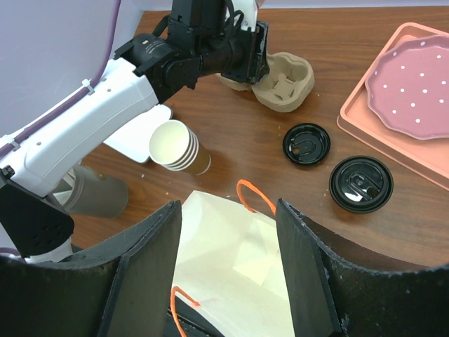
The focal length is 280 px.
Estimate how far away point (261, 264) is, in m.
0.523
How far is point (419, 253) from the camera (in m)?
0.443
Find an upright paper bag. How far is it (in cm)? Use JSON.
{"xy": [231, 260], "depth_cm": 54.3}
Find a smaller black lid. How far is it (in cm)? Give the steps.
Location: (306, 144)
Edge pixels: (282, 144), (330, 144)
Apparent size = 330 − 282 = 48 px
Actual size ≈ 9.0 cm
Distance = focal length × actual size / apparent size = 280 × 9.0 / 48 = 52.5 cm
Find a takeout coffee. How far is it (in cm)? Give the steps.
Location: (361, 184)
Edge pixels: (361, 156), (361, 213)
Apparent size = 213 − 156 = 57 px
Actual size ≈ 8.5 cm
Distance = focal length × actual size / apparent size = 280 × 8.5 / 57 = 41.8 cm
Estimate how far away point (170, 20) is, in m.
0.353
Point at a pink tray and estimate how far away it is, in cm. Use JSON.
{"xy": [358, 130], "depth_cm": 50.0}
